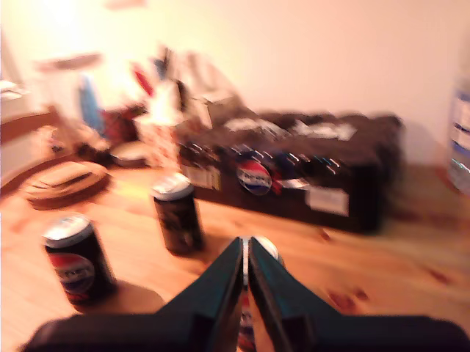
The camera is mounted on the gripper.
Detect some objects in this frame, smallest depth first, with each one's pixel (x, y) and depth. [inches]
- black pepsi can: [73, 248], 16.2 in
- black pepsi can: [172, 194], 19.0 in
- black pepsi multipack: [323, 169], 19.8 in

